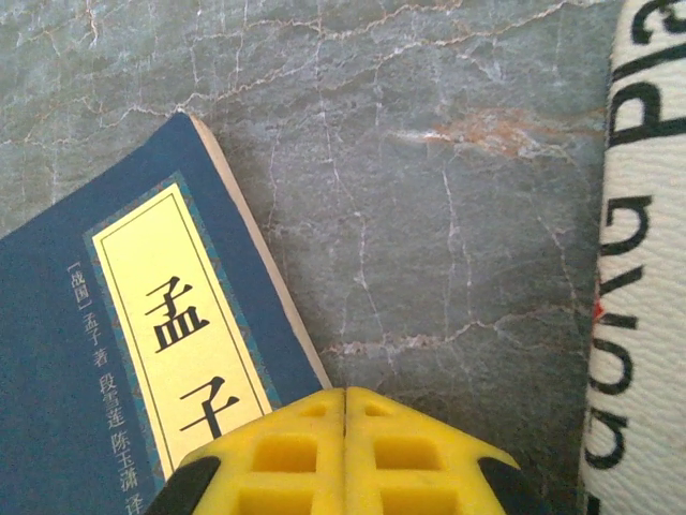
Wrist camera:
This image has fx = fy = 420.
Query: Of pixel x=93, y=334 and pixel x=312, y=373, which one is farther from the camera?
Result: pixel x=93, y=334
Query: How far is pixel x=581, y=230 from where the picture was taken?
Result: about 8.5 cm
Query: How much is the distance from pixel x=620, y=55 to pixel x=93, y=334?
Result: about 13.4 cm
